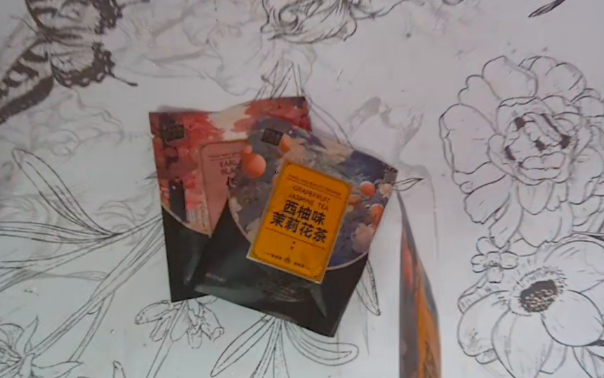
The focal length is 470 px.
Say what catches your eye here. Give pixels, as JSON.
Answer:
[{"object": "orange-label tea bag", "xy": [418, 329]}]

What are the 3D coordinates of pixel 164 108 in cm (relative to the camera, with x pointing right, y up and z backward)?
(-6.8, 3.9, -26.9)

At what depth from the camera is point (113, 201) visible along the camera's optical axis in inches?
10.22

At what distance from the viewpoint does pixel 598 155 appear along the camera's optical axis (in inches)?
9.87

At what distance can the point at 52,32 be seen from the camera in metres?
0.279

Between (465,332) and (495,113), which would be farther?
(495,113)

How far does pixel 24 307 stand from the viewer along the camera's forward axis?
25.1 cm

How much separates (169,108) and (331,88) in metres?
0.085

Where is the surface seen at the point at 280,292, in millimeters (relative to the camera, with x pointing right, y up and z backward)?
(-9, -47, -234)

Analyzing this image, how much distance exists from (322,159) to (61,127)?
0.131 meters

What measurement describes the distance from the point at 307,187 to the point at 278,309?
0.190 ft

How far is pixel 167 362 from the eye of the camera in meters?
0.242

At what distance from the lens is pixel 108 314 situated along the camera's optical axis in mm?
248

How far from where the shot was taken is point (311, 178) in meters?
0.247

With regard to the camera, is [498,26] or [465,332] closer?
[465,332]

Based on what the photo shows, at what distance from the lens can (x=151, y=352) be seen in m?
0.243

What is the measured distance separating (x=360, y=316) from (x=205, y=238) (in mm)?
86
